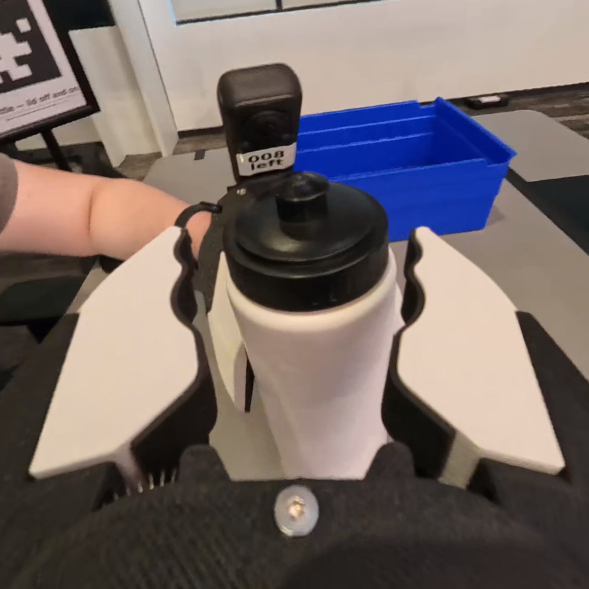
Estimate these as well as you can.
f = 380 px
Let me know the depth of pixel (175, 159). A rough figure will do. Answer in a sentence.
I'd estimate 72 centimetres.
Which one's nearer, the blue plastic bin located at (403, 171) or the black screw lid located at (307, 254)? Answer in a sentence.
The black screw lid sits closer.
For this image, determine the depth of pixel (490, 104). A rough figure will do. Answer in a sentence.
It's roughly 263 centimetres from the lens.
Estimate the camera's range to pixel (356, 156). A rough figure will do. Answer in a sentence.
That's 56 centimetres.
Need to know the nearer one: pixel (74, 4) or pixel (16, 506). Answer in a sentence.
Pixel (16, 506) is closer.
